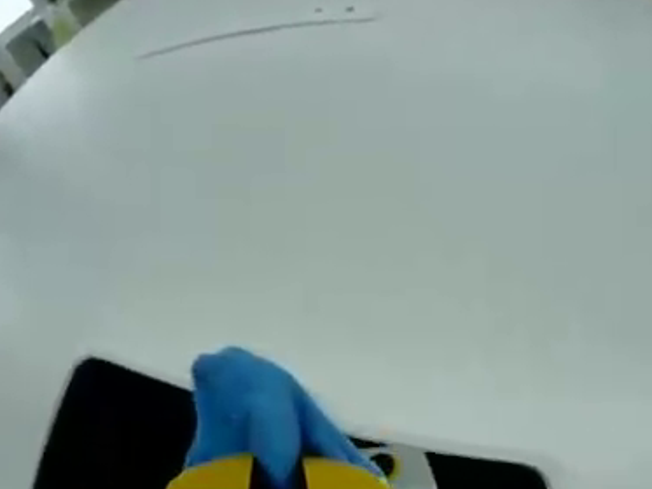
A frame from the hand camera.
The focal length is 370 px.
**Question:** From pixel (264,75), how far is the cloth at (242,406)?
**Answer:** 267 millimetres

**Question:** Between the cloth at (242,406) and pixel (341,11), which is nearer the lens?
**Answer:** the cloth at (242,406)

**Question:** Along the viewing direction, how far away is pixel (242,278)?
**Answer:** 178 millimetres

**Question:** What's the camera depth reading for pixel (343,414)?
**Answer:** 135 millimetres

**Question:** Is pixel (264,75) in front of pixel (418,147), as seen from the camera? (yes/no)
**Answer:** no

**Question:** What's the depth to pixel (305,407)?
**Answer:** 110 millimetres

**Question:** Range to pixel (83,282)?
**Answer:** 195 millimetres

